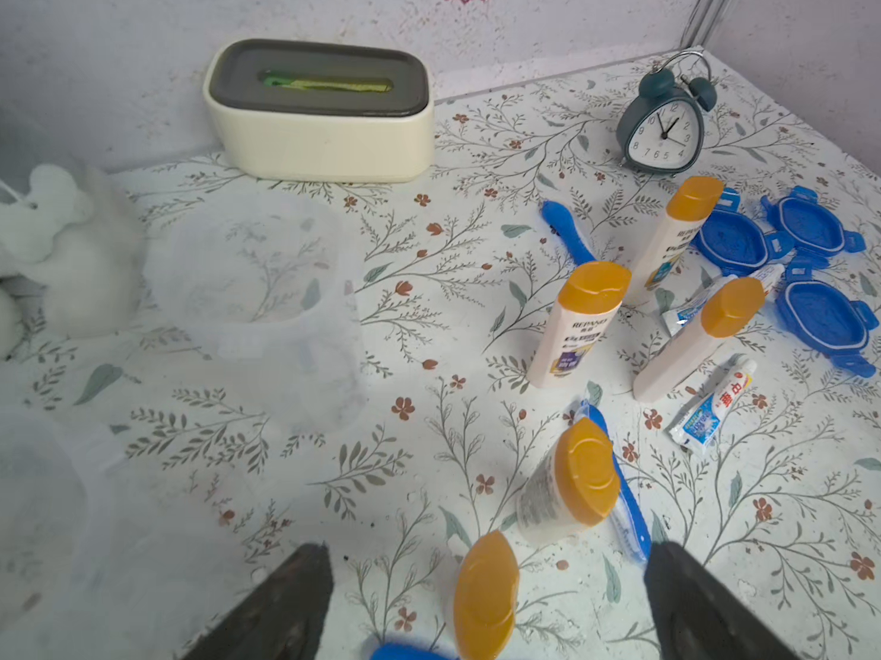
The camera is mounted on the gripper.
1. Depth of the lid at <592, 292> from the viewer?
It's roughly 22.6 cm from the lens.
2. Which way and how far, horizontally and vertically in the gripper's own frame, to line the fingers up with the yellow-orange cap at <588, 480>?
The alignment correction needed for the yellow-orange cap at <588, 480> in gripper coordinates is 3.8 cm right and 4.0 cm down.
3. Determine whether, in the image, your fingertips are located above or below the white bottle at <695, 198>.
In the image, the fingertips are below the white bottle at <695, 198>.
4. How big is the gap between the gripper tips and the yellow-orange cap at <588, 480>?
About 8.4 cm.
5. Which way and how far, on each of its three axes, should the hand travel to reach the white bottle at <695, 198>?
Should be 13.7 cm right, 4.4 cm up and 22.7 cm forward.
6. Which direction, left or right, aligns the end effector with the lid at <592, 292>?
It's right for the lid at <592, 292>.
